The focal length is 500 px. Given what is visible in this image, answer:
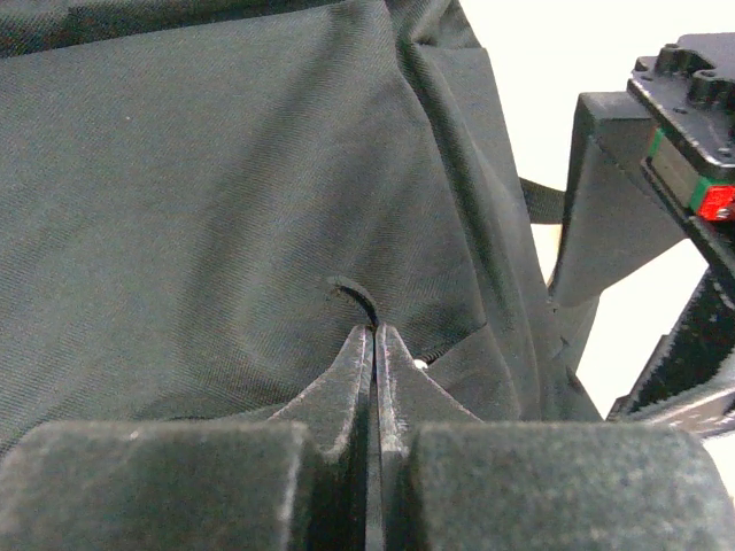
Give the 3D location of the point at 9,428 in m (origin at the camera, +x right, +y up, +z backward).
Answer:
(-0.122, -0.052, -0.170)

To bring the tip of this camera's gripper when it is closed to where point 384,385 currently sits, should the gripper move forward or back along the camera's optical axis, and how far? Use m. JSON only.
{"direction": "back", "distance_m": 0.053}

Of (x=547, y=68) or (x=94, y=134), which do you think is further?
(x=547, y=68)

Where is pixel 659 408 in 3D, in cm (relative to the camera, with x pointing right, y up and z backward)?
(7.2, -3.3, -12.0)

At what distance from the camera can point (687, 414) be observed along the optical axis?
12.0cm

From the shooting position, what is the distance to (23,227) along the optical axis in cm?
17.6

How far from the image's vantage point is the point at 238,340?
19.7 cm

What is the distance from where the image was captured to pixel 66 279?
0.180 metres

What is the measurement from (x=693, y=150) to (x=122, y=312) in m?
0.185

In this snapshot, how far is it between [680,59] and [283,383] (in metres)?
0.168

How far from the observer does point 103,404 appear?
18.1cm

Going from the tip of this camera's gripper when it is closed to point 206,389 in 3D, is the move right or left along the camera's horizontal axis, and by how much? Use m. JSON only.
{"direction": "left", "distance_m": 0.064}

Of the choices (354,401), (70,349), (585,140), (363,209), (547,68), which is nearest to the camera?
(354,401)

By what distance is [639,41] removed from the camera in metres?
0.385

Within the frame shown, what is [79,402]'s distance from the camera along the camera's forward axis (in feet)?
0.585

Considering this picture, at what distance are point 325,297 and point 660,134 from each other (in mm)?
133

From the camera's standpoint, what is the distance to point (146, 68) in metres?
0.190

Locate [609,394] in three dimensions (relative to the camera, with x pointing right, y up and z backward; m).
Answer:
(0.174, -0.085, -0.351)

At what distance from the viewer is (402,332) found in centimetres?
21.2

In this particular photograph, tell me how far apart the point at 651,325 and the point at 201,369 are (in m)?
0.331

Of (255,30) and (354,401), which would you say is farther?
(255,30)

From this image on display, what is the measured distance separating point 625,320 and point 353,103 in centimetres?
26.9

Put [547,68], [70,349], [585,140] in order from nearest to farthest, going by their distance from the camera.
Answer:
[585,140] < [70,349] < [547,68]

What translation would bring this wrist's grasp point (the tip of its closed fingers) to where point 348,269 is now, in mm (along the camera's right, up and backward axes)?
(-10, 20, -62)

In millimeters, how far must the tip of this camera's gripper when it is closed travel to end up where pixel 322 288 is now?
63

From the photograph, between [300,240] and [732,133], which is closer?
[732,133]

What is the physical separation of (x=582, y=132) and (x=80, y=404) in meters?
0.195
